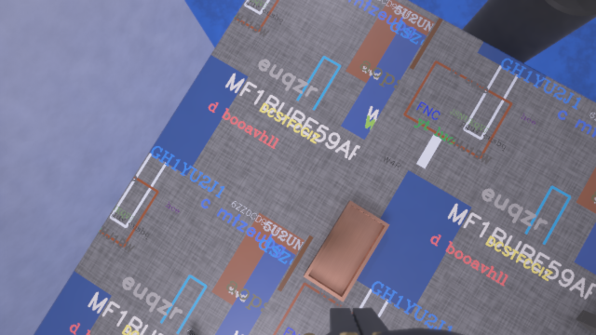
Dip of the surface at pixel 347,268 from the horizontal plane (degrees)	0
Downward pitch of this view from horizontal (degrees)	85
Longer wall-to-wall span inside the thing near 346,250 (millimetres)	75
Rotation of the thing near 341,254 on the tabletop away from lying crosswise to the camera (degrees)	58
